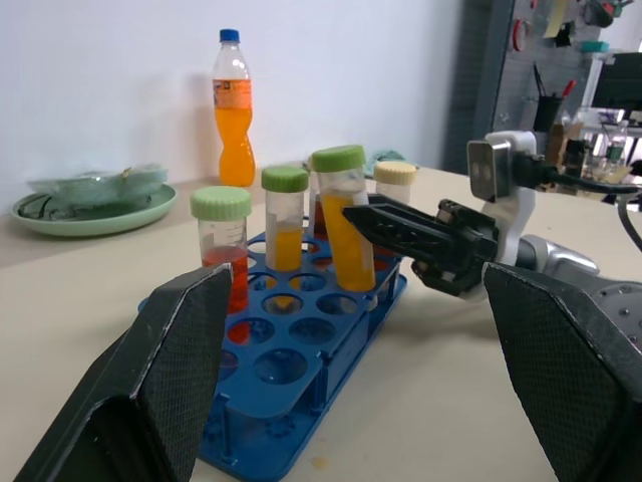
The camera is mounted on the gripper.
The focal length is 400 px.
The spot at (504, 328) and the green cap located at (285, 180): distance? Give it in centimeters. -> 20.3
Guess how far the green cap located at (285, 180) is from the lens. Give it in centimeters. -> 27.1
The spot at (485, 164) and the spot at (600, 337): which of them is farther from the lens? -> spot at (485, 164)
